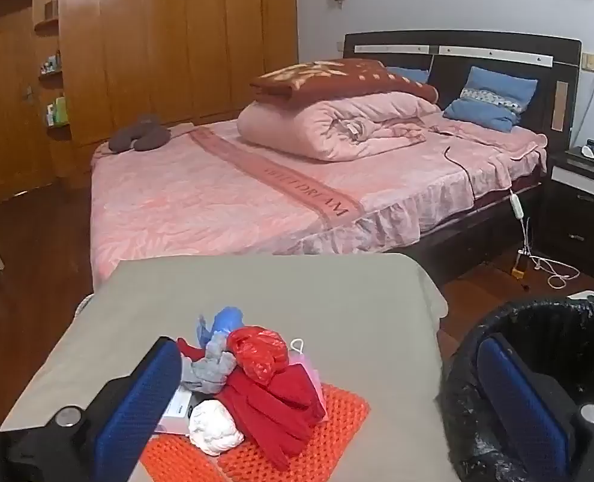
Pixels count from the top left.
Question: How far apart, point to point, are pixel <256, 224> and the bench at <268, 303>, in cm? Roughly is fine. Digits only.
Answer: 41

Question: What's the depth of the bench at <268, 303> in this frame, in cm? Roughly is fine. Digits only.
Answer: 55

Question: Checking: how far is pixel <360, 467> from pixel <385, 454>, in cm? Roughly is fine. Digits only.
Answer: 3

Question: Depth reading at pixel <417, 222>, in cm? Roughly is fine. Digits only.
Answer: 114

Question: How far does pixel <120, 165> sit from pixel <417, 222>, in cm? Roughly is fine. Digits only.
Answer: 131

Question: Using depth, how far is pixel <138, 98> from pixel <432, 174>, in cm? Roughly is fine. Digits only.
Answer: 272

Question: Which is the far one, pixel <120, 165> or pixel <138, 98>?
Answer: pixel <138, 98>

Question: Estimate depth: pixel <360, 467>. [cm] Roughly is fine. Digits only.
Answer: 31

